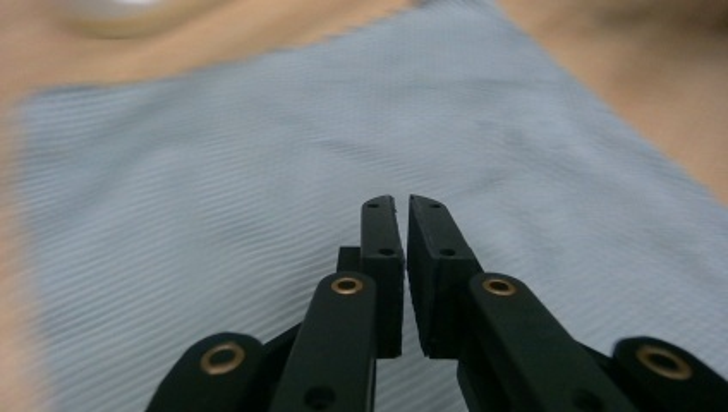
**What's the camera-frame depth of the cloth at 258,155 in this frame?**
15.0 centimeters.

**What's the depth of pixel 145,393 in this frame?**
10.7 centimeters.

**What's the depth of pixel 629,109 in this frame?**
17.5 centimeters.

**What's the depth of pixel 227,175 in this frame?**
14.4 centimeters.

